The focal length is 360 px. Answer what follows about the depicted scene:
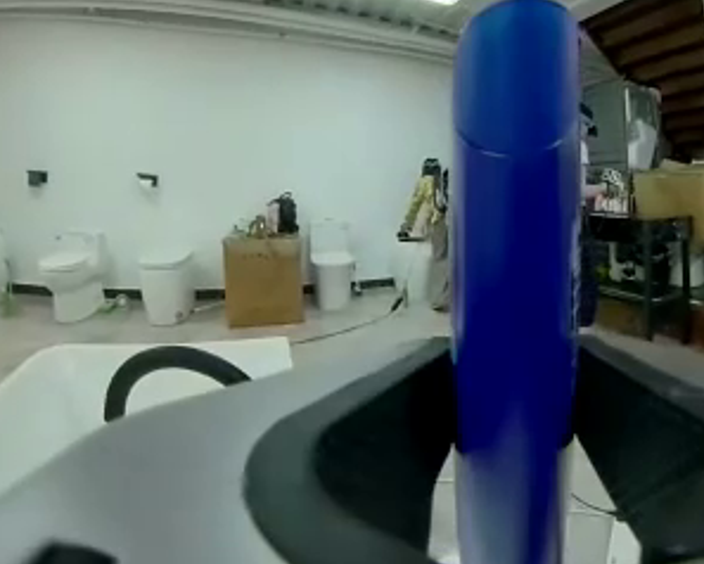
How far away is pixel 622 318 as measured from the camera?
6.383 feet

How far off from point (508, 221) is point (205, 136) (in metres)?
3.635

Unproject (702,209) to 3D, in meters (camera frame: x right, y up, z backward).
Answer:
(1.965, 0.283, -1.378)

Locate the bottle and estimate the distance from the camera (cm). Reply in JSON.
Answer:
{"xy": [517, 273], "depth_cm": 6.5}

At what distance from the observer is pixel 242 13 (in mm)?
2594

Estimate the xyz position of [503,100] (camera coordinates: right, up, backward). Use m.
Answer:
(0.026, 0.033, -0.056)

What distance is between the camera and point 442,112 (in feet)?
11.471

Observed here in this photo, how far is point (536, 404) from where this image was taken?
0.072 meters

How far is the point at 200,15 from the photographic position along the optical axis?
262.6 cm

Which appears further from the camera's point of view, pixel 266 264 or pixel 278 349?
pixel 266 264

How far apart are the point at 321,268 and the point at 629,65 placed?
3.508 meters

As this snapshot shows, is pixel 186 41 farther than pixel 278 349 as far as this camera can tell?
Yes

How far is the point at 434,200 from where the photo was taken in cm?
292.7

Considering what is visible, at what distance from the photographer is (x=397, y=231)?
3.750 m

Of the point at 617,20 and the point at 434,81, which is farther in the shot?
the point at 434,81

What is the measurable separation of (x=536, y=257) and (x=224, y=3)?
3.471m

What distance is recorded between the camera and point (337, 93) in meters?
3.294

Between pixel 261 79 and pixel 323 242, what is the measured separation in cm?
160.4
